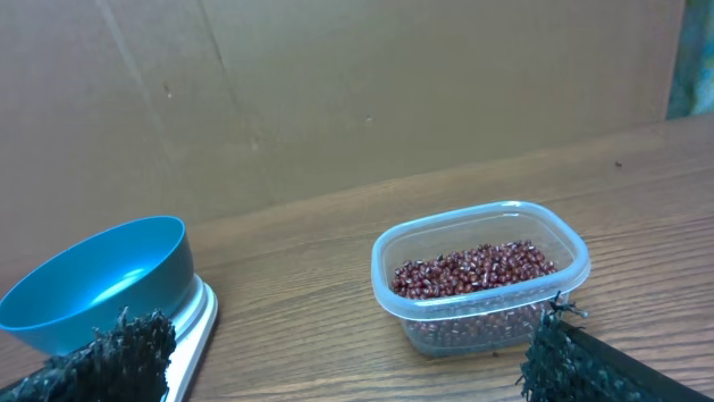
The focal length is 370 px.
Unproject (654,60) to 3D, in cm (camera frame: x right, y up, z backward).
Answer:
(44.5, 21.0, -54.7)

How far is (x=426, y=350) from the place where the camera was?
0.964 feet

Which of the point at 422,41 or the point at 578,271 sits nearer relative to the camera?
the point at 578,271

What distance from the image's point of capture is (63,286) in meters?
0.386

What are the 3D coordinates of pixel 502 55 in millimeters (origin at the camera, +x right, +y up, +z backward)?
(215, 216, -542)

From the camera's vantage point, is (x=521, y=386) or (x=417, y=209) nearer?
(x=521, y=386)

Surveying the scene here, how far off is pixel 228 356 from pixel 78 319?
0.420 ft

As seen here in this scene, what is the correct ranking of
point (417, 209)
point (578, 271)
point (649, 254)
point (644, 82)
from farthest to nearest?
point (644, 82)
point (417, 209)
point (649, 254)
point (578, 271)

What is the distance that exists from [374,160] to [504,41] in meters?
0.263

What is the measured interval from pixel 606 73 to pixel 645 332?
1.429ft

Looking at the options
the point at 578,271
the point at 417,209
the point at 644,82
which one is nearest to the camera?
the point at 578,271

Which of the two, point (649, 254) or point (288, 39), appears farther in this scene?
point (288, 39)

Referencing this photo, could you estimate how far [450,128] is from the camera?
0.592 m

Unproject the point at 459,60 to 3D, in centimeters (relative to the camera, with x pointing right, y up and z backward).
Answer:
(15.2, 20.9, -54.5)

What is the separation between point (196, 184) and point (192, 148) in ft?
0.215

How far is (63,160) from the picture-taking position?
61.2cm

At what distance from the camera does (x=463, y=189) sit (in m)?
0.541

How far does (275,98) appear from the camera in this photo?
1.866ft

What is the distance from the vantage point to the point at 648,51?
1.774 ft

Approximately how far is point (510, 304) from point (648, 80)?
529mm

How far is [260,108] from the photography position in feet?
1.889

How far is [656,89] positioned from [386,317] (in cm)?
56.2

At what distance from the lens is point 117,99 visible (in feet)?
1.861
